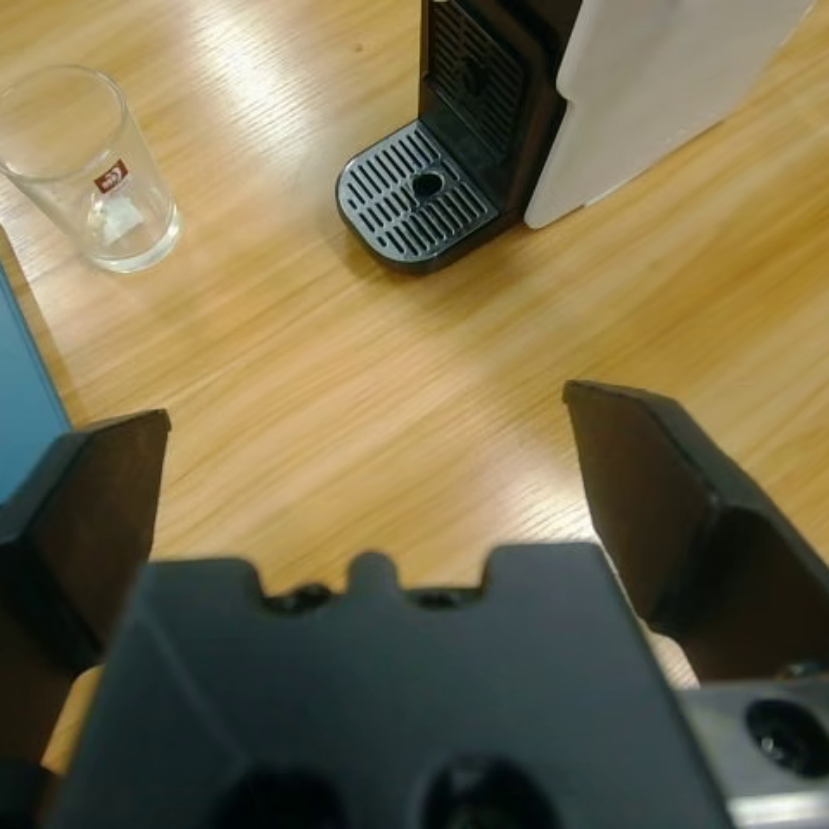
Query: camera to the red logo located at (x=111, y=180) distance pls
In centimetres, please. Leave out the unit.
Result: 25.8
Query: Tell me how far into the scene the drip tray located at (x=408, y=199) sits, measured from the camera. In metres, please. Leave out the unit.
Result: 0.305
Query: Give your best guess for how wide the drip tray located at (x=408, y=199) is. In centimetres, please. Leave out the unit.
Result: 7.3
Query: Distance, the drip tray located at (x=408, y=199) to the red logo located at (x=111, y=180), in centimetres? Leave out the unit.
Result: 16.1
